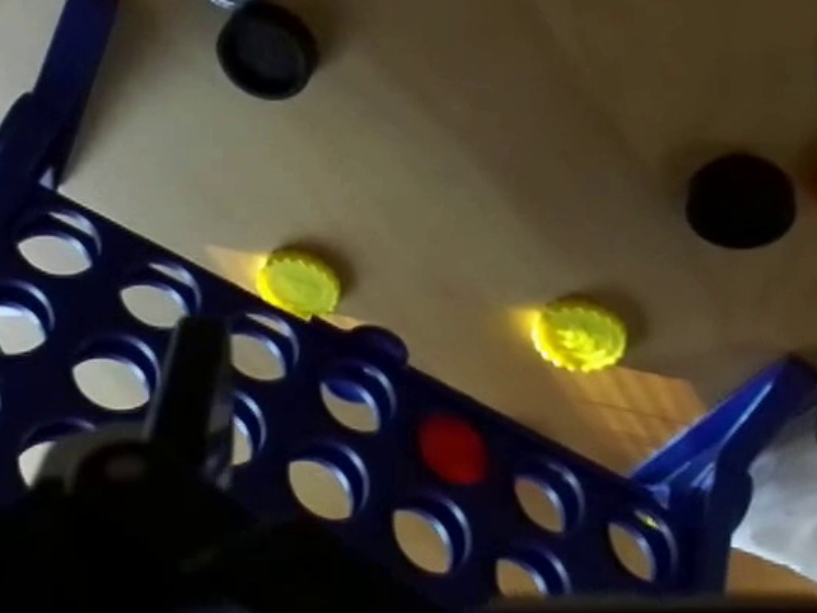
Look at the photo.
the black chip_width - 3.1cm
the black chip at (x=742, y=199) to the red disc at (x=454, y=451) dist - 11.7cm
